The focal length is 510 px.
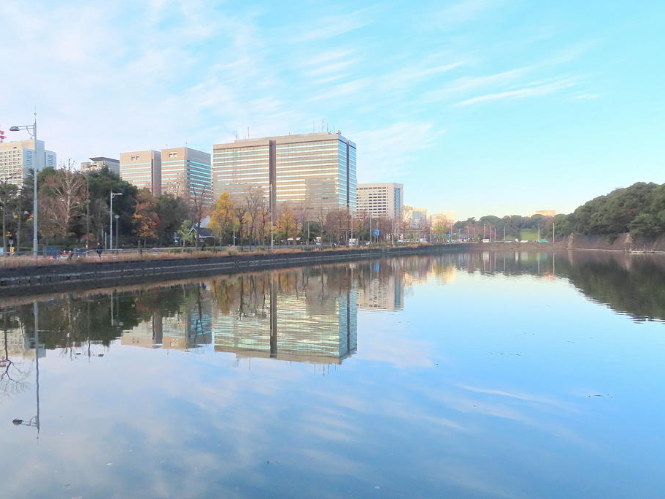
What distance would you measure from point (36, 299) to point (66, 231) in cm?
2577

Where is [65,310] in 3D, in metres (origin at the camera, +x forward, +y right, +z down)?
(15.96, -8.49, 1.95)

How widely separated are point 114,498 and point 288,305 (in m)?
13.5

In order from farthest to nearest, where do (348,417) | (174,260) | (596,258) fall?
(596,258) → (174,260) → (348,417)

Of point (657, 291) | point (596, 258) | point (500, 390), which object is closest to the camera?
point (500, 390)

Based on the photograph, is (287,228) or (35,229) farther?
(287,228)

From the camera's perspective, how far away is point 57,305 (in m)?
17.3

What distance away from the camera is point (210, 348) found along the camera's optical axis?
35.6ft

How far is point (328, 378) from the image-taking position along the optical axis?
8.54 m

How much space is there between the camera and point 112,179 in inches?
2142

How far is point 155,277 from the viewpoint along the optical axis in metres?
29.4

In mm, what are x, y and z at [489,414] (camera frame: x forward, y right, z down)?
(6827, 2097, 2206)

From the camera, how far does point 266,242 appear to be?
7364 cm

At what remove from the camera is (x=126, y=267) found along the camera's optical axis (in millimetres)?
30108

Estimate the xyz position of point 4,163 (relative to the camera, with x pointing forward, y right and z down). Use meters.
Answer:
(76.66, -50.25, -13.17)

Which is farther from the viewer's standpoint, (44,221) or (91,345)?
(44,221)

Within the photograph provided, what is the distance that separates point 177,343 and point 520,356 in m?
7.38

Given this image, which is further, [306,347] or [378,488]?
[306,347]

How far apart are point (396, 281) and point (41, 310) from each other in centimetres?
1823

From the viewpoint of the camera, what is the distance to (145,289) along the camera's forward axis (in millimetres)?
22854

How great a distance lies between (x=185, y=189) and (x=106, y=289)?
5212 centimetres

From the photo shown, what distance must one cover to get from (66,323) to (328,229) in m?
62.8

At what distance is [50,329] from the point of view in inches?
497
